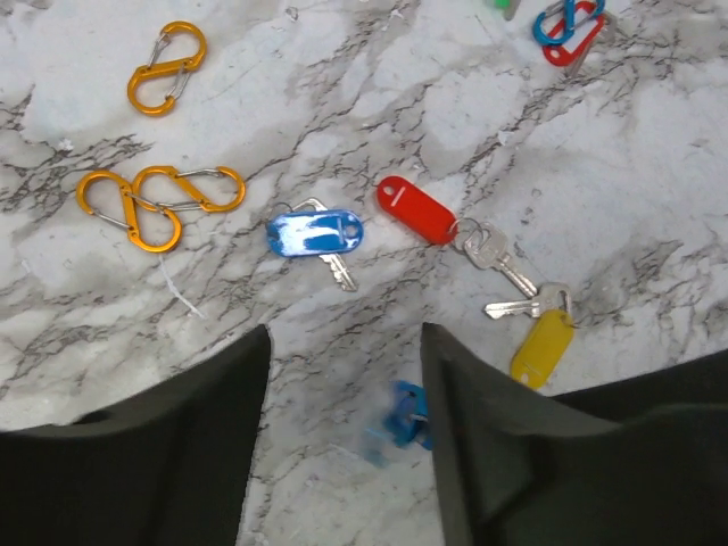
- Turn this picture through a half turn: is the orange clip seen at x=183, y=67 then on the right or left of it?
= right
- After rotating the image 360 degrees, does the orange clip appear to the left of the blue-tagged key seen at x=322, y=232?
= yes
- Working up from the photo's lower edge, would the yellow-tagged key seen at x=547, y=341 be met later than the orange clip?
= no
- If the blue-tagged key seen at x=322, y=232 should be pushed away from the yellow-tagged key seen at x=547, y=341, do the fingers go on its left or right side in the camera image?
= right
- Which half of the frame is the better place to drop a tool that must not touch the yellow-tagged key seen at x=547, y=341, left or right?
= left
